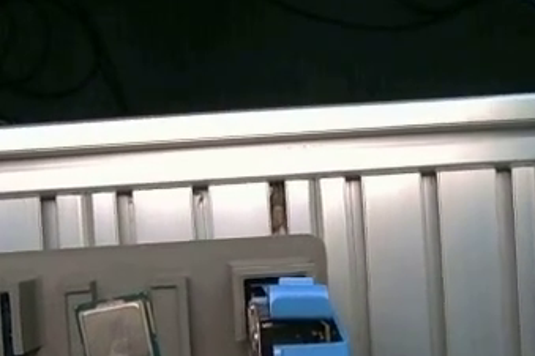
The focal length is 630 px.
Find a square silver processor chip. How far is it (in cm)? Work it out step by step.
Position in the image: (115, 326)
Opposite edges: (82, 342), (153, 330)
Apparent span = √((153 - 82)² + (342 - 330)²) = 72 px
Real span ≈ 3.6 cm
Depth = focal length · real span / apparent span = 630 · 3.6 / 72 = 31.5 cm
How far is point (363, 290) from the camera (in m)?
0.328
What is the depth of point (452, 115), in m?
0.325
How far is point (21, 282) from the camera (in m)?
0.300
